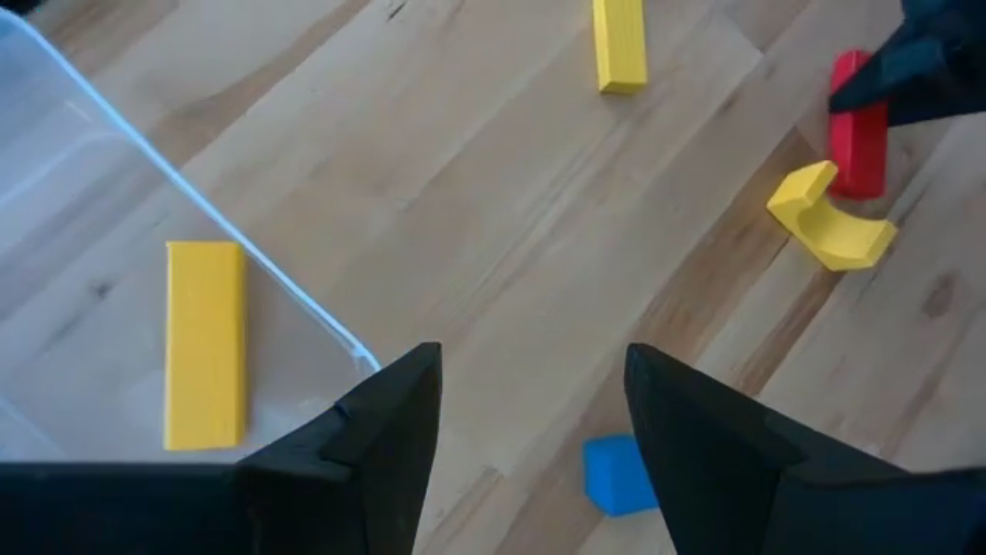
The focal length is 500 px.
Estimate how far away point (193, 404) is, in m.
0.215
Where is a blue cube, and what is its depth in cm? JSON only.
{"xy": [620, 474], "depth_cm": 25.0}
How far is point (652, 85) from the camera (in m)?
0.296
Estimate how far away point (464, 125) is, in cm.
27.0
